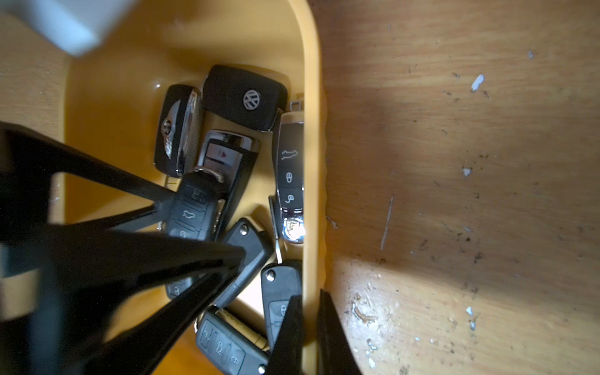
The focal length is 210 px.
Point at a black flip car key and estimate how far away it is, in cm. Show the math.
Pixel: (182, 113)
Edges: (172, 176), (185, 85)
Size in the image = sqrt((185 - 172)**2 + (176 - 85)**2) = 92 px
True size ~ 6.2 cm
Distance = focal length * true size / size in the image = 210 * 6.2 / 92 = 14.2 cm
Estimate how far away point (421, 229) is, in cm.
12.4
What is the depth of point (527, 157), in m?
0.108
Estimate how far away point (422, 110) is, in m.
0.123
